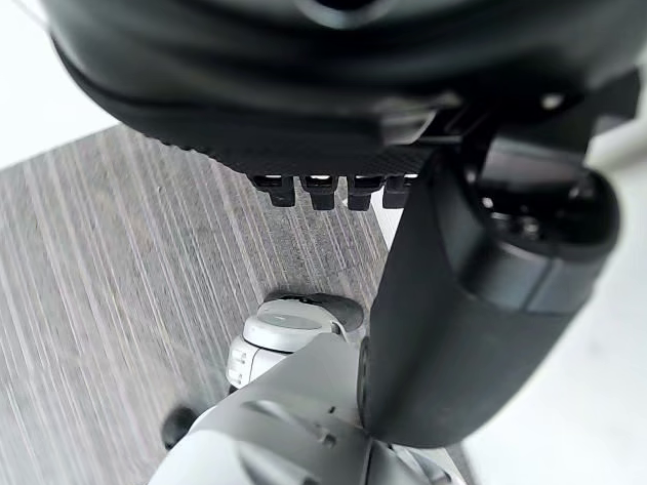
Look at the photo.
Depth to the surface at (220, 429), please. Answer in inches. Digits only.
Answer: 4.0
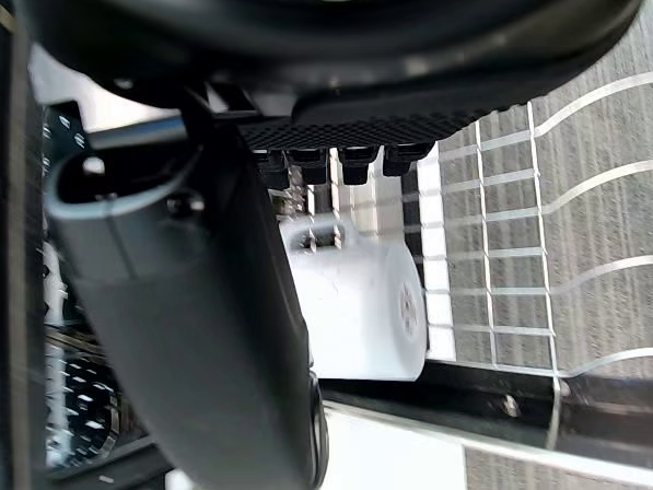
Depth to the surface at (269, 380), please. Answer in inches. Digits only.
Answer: 2.5
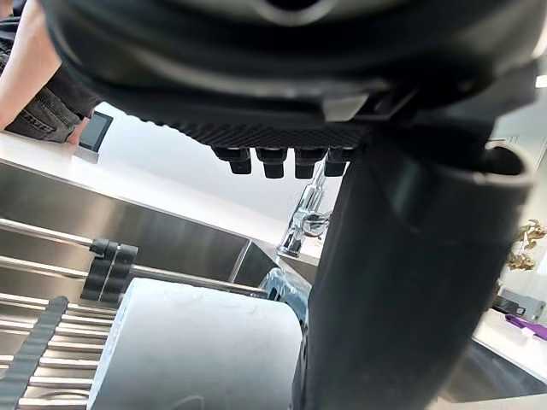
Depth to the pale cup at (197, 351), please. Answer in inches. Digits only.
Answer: 4.9
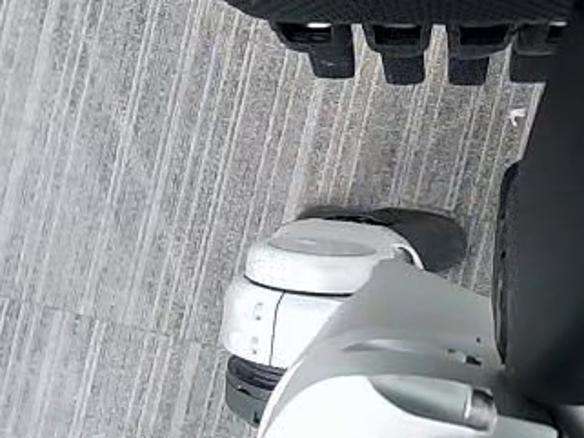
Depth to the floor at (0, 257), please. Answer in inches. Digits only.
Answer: 28.6
